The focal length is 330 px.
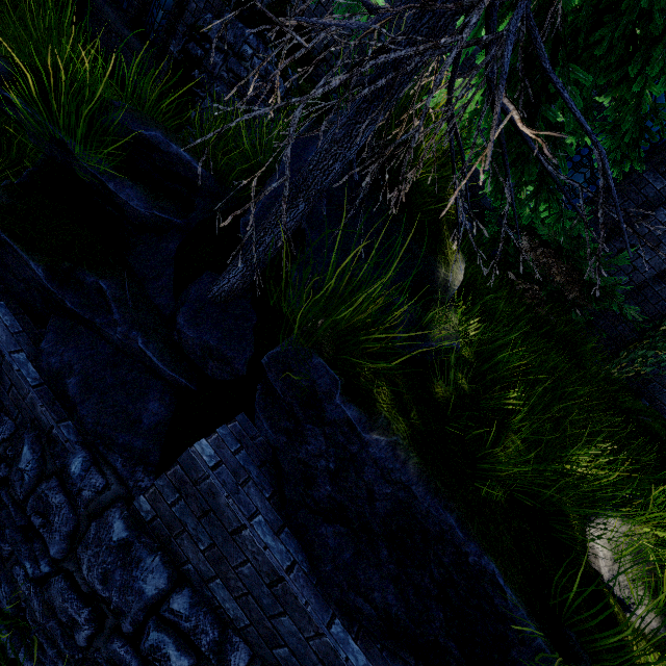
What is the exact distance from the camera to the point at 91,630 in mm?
2406

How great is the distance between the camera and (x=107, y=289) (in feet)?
9.51

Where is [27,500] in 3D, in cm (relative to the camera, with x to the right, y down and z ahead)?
(-248, 136, 271)

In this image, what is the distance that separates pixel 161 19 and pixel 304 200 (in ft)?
25.7

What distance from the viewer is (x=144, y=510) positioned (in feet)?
7.96

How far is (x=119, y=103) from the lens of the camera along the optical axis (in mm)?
3340

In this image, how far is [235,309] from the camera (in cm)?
291

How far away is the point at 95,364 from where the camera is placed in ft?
9.46

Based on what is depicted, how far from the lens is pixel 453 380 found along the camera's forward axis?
295cm

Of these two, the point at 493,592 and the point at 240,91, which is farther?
the point at 240,91

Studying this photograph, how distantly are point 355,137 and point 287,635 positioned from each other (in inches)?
123

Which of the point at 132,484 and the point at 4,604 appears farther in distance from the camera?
the point at 4,604

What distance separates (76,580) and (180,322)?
2067 mm

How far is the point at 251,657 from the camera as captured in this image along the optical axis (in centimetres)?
223

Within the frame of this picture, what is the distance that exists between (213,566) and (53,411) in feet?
6.17

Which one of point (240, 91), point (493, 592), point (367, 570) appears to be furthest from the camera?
point (240, 91)

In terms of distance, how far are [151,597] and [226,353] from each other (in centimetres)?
175

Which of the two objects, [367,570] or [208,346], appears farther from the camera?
[208,346]

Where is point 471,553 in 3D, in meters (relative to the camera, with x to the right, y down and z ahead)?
(0.78, 1.23, 1.86)

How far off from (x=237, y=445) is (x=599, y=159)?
255 cm

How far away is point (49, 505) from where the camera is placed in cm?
258

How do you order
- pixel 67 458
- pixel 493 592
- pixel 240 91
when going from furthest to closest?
1. pixel 240 91
2. pixel 67 458
3. pixel 493 592

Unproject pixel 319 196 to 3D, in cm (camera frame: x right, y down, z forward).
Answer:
(-9, -98, 238)
